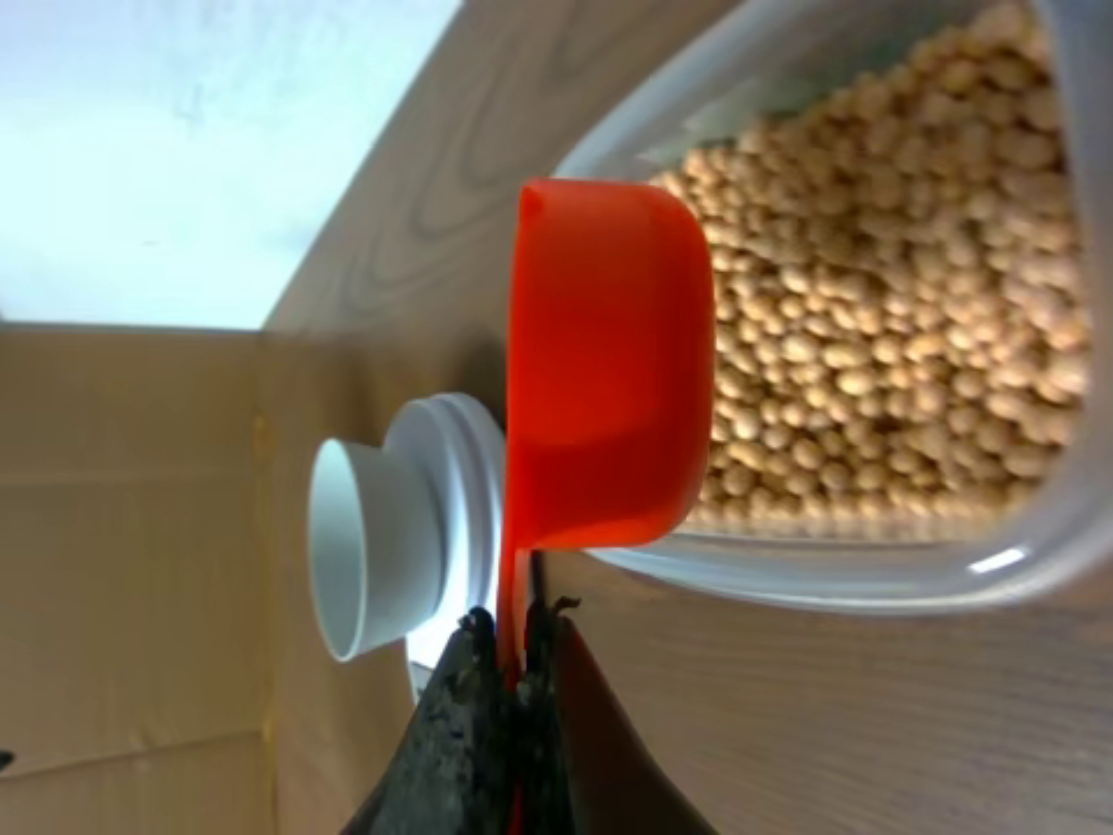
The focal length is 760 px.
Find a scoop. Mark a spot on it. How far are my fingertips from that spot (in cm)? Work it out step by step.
Where the fingertips would meet: at (491, 689), depth ≈ 9.5 cm
Scoop: at (610, 267), depth ≈ 10.7 cm
Ahead = object depth − fingertip depth = 10.7 − 9.5 = 1.2 cm
Right of the fingertips ≈ 1.7 cm
Down from the fingertips ≈ -5.5 cm
Total distance = √(ahead² + right² + down²) = √(1.2² + 1.7² + (-5.5)²) = 5.9 cm
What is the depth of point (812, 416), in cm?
17.5
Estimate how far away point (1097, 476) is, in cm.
9.8
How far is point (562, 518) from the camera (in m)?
0.10
